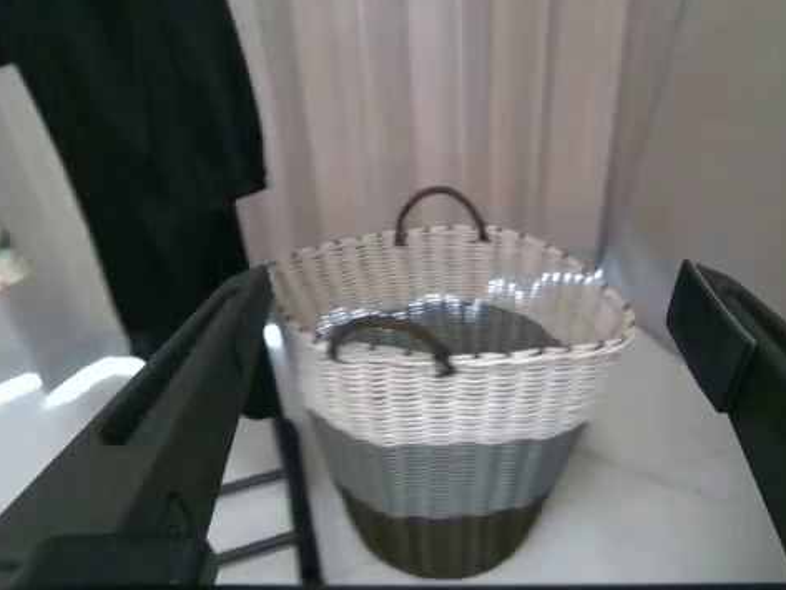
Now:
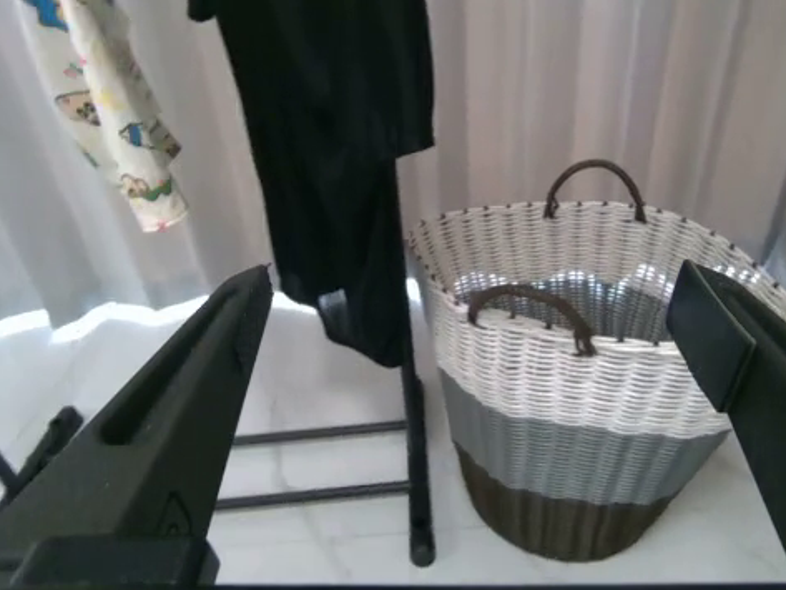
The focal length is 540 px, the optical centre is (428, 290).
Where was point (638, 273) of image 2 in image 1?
[489, 289]
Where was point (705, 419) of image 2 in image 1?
[562, 417]
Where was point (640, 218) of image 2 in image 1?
[484, 238]
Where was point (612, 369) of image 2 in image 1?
[473, 385]
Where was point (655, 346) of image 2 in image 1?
[509, 357]
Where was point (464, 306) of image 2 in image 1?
[323, 344]
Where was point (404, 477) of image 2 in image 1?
[287, 529]
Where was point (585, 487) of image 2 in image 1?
[466, 502]
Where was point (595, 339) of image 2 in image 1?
[453, 359]
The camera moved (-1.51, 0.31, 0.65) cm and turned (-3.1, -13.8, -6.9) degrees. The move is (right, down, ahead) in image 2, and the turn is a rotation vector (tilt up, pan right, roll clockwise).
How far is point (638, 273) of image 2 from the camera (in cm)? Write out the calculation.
Match in image 1: (489, 289)
Lens distortion: small
With the camera's turn undone = (489, 289) rotated by (3.1, 13.8, 6.9) degrees = (629, 275)
Parallax in x = 629 - 638 = -9 px, too small to triangulate
Depth by eye ~ 84.4 cm
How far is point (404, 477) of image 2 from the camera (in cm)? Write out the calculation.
Match in image 1: (287, 529)
Lens distortion: small
With the camera's turn undone = (287, 529) rotated by (3.1, 13.8, 6.9) degrees = (397, 477)
Parallax in x = 397 - 404 = -7 px, too small to triangulate
Depth by eye ~ 98.6 cm
